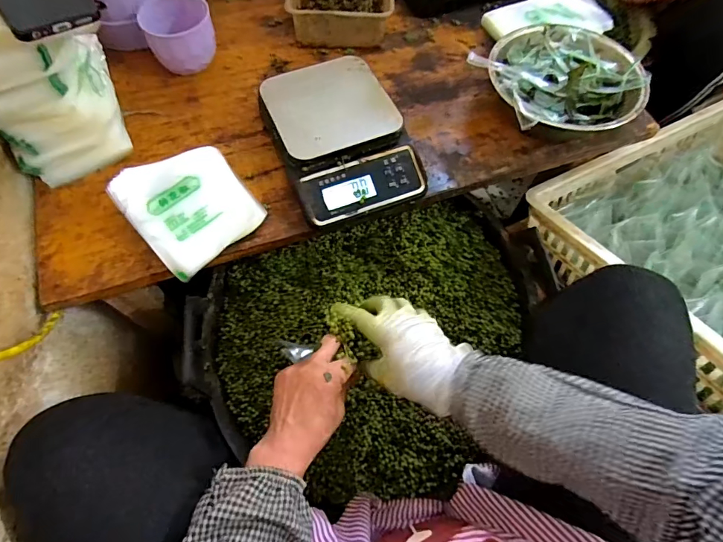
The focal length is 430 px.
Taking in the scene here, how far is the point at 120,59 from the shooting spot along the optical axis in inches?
24.73

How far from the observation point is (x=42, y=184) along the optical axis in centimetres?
51.8

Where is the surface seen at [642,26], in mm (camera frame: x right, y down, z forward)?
(542, -474, 853)

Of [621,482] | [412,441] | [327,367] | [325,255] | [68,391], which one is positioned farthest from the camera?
[325,255]

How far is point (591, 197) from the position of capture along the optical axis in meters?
0.683

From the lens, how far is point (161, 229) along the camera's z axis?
462 millimetres

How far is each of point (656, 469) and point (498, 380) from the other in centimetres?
11.2

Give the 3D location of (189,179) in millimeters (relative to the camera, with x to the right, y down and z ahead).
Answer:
(-202, -106, 491)

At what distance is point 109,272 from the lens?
457 millimetres

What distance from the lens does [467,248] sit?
0.625m

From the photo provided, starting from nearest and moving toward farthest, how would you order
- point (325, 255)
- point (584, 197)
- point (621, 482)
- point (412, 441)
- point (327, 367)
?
point (621, 482), point (327, 367), point (412, 441), point (325, 255), point (584, 197)

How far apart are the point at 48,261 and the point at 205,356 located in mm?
208

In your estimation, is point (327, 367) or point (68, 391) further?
point (68, 391)

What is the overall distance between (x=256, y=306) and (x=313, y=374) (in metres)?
0.222

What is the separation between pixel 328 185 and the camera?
0.496 m

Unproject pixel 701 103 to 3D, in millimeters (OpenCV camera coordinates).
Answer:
(609, -302, 797)

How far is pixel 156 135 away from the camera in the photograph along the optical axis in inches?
21.94

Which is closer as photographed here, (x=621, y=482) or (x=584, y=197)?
(x=621, y=482)

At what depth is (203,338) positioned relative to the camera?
54.4 centimetres

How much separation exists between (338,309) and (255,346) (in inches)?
6.39

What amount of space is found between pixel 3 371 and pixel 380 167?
0.430m

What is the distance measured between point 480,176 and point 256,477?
0.409m

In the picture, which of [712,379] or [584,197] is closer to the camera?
[712,379]
